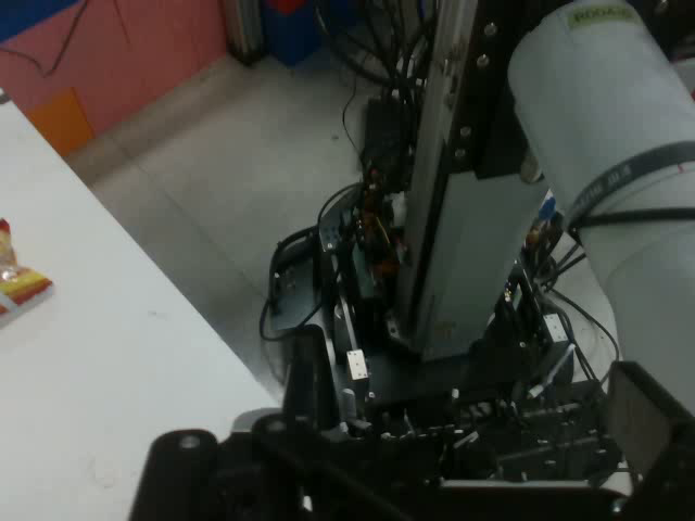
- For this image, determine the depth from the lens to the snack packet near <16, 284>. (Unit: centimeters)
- 62.0 centimeters or so.
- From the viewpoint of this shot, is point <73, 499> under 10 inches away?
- no
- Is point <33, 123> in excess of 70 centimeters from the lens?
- yes
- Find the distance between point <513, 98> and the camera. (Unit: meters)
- I'd say 0.481 meters.
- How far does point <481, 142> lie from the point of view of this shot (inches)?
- It's 20.6 inches away.
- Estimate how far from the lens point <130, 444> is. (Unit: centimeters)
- It's roughly 56.7 centimeters from the lens.
